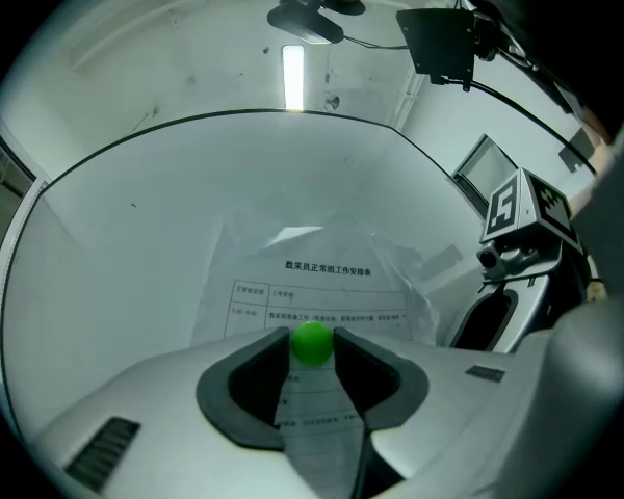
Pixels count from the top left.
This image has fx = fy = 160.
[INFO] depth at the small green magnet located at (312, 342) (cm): 10
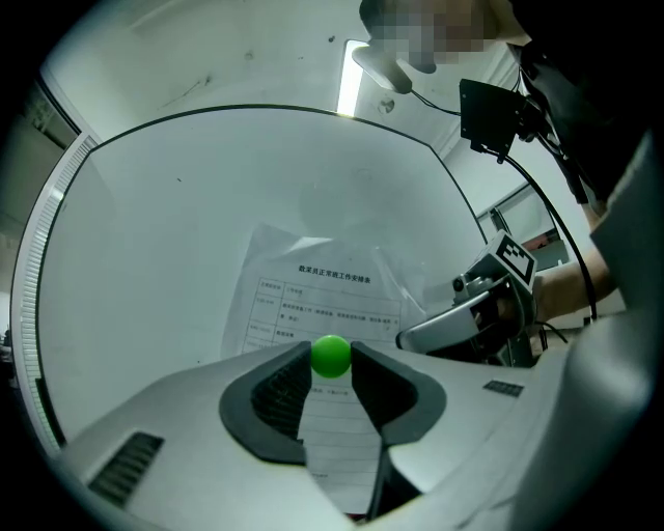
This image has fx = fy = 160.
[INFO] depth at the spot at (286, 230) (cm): 18
